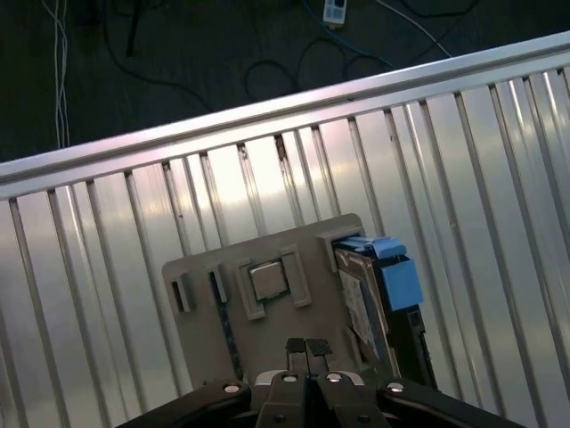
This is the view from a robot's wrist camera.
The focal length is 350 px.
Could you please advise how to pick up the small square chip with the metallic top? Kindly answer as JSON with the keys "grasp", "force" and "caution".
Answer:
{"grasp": "hold it by two opposite edges", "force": "gentle", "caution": "lift it straight up and avoid touching any contacts underneath"}
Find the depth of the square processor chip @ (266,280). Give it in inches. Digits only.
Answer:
13.7
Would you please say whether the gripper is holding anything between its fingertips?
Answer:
No, the gripper's fingertips look closed together with nothing visible between them.
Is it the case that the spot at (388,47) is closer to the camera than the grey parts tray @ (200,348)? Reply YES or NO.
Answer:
NO
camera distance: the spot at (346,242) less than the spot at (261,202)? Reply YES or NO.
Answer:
YES
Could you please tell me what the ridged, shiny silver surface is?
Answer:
It looks like a metal tabletop made of grooved aluminium profiles.
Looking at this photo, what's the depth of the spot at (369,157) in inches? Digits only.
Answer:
14.7
